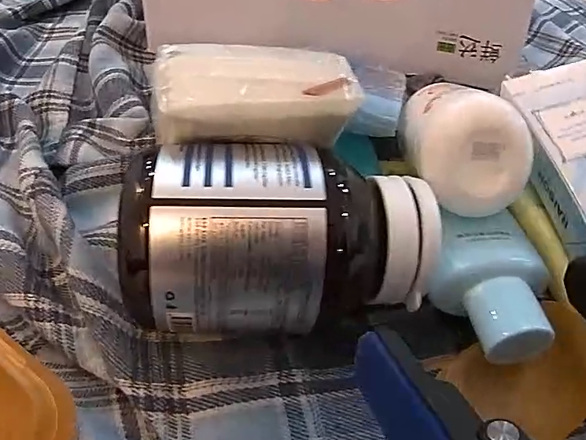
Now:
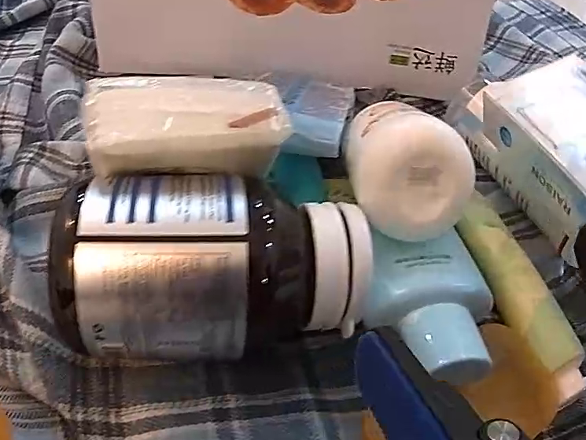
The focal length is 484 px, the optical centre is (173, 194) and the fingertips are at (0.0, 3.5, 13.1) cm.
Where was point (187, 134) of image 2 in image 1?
[262, 100]
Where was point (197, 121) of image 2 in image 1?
[272, 88]
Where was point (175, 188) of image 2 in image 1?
[249, 155]
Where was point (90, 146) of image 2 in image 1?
[162, 111]
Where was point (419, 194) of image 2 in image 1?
[482, 169]
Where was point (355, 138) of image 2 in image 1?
[416, 116]
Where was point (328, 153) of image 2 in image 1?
[386, 132]
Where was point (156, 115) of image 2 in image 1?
[230, 81]
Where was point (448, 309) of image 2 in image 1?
[511, 284]
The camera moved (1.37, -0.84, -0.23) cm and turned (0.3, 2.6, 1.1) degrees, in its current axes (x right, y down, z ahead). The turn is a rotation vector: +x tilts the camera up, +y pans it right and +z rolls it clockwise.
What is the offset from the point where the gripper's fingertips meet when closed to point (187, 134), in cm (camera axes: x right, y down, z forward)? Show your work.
In image 1: (262, 100)
Lens distortion: small
With the camera's turn undone = (262, 100) rotated by (-0.3, -2.6, -1.1) degrees = (238, 102)
Disparity in x = 238 - 187 = 51 px
Pixels from centre = 238 - 173 = 65 px
Depth = (focal length * move right - pixels from centre * move ahead) / disparity = (484 * 1.37 - 65 * (-0.23)) / 51 = (663.08 - (-14.95)) / 51 = 678.03 / 51 = 13.3 cm
Right of the camera = (x - centre x) * depth / focal length = (187 - 173) * 13.3 / 484 = 0.4 cm
Down from the camera = (y - centre y) * depth / focal length = (134 - 194) * 13.3 / 484 = -1.6 cm
Offset = (right, down, depth) - fingertips = (0.4, -1.6, 13.3) - (0.0, 3.5, 13.1) = (0.4, -5.1, 0.2) cm
Would closing now pinch that exact spot? no
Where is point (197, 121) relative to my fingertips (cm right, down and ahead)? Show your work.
In image 1: (272, 88)
Lens distortion: small
With the camera's turn undone = (272, 88) rotated by (-0.3, -2.6, -1.1) degrees = (247, 90)
Disparity in x = 247 - 197 = 50 px
Pixels from centre = 247 - 173 = 74 px
Depth = (focal length * move right - pixels from centre * move ahead) / disparity = (484 * 1.37 - 74 * (-0.23)) / 50 = (663.08 - (-17.02)) / 50 = 680.1 / 50 = 13.6 cm
Right of the camera = (x - centre x) * depth / focal length = (197 - 173) * 13.6 / 484 = 0.7 cm
Down from the camera = (y - centre y) * depth / focal length = (121 - 194) * 13.6 / 484 = -2.1 cm
Offset = (right, down, depth) - fingertips = (0.7, -2.1, 13.6) - (0.0, 3.5, 13.1) = (0.7, -5.6, 0.5) cm
Would closing now pinch that exact spot? no
